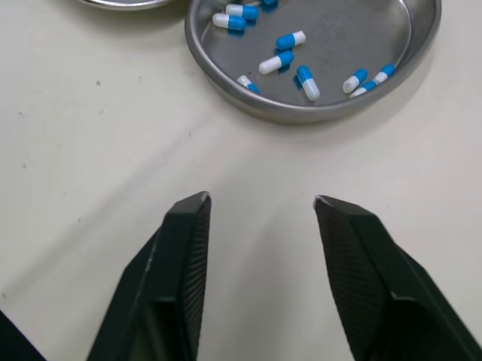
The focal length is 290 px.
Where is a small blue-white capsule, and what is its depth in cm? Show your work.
Position in the image: (223, 20)
Endpoints: (212, 18), (245, 25)
Span in pixels = sqrt((245 - 212)^2 + (25 - 18)^2) = 34 px
Physical span ≈ 2.1 cm
Depth = focal length * physical span / span in pixels = 290 * 2.1 / 34 = 17.9 cm
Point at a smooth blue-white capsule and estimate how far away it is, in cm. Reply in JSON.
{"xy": [287, 41], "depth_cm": 18.0}
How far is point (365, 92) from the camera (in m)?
0.16
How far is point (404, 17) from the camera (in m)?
0.20
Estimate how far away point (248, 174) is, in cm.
15.9
